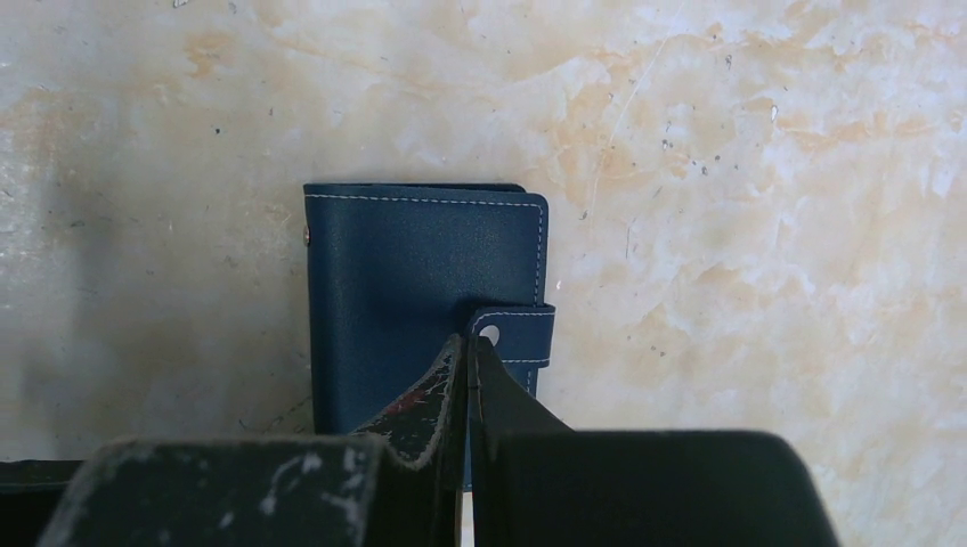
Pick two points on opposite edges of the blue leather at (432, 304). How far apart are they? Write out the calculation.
Physical size ~ 7.7 cm
Endpoints: (310, 309), (543, 301)
Size in pixels = sqrt((543 - 310)**2 + (309 - 301)**2) = 233 px
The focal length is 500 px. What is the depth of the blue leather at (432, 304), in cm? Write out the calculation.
Depth = focal length * physical size / size in pixels = 500 * 7.7 / 233 = 16.5 cm
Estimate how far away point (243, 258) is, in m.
0.156
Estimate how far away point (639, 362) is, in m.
0.202
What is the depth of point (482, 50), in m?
0.165
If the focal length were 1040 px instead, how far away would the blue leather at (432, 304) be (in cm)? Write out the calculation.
Depth = focal length * physical size / size in pixels = 1040 * 7.7 / 233 = 34.4 cm
